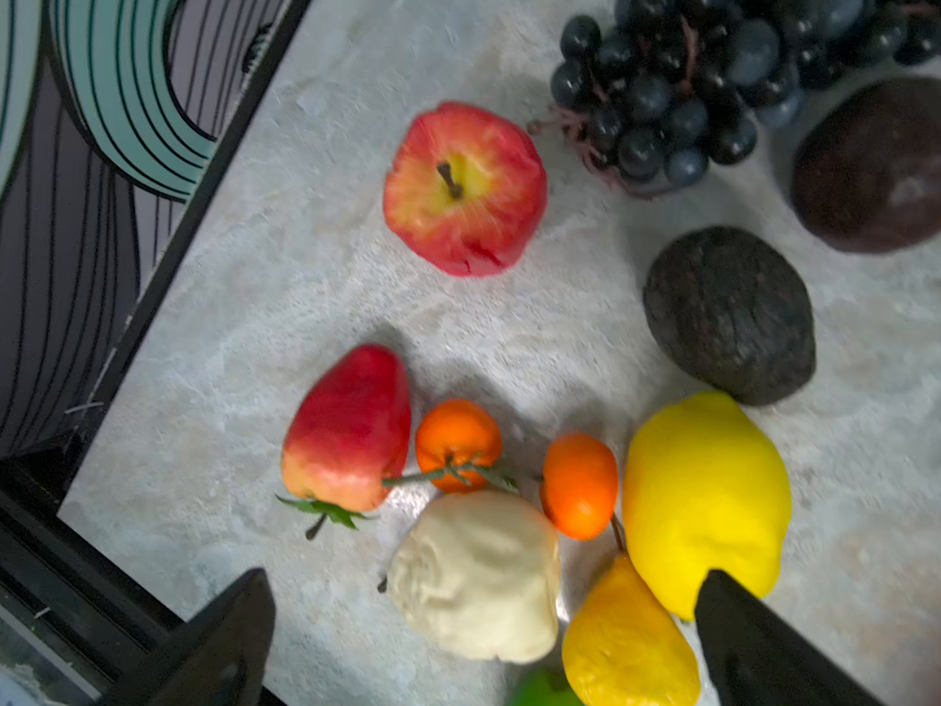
Ranked by vertical place in the image, with rank 1 nearest the top edge, which of the red apple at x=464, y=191 or the yellow lemon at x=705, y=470 has the higher-numbered rank?

the yellow lemon

If the image were flipped only top to bottom, which side of the red apple would the dark avocado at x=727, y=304 be on, right or left?

right

If fog creeps into the image from the bottom edge, which of the dark avocado or the yellow lemon is swallowed first?

the yellow lemon

Suppose the picture is mirrored top-to-bottom. Is the red apple then to the right or left of the dark avocado?

left

Suppose the planner mirrors the frame horizontally. Which side, right or left, holds the yellow lemon?

left

Say the yellow lemon is blown rightward. Does it drift toward the edge or the middle of the image?

the edge

